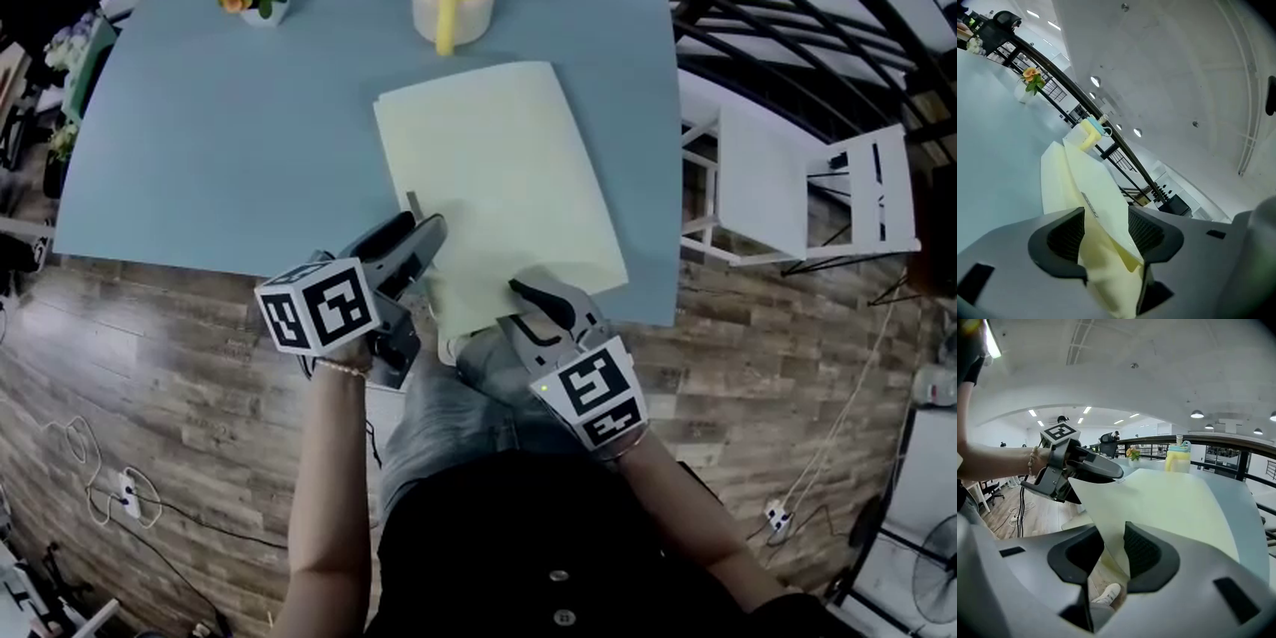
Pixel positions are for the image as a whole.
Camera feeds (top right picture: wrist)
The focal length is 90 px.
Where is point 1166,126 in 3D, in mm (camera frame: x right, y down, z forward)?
(2123, -1413, 3704)

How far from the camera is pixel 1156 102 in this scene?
128.68 inches

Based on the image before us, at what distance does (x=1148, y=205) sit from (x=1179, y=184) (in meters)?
4.444

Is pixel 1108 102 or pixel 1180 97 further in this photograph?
pixel 1108 102

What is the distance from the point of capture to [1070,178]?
0.144 meters

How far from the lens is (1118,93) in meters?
4.449

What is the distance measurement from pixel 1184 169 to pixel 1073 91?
161.45 inches

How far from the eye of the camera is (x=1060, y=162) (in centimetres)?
15.1

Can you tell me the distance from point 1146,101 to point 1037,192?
4551 millimetres

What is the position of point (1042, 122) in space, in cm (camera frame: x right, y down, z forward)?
(-29.5, -15.3, 29.9)

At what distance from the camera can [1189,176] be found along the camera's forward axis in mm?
3006

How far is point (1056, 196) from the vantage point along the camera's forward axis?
11.9cm

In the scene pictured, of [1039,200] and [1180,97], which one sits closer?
[1039,200]

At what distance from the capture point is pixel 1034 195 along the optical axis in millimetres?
113

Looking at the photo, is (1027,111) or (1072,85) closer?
(1027,111)

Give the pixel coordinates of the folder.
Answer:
[1089, 187]

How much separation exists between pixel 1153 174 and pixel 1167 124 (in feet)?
8.178

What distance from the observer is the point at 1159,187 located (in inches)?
190.46
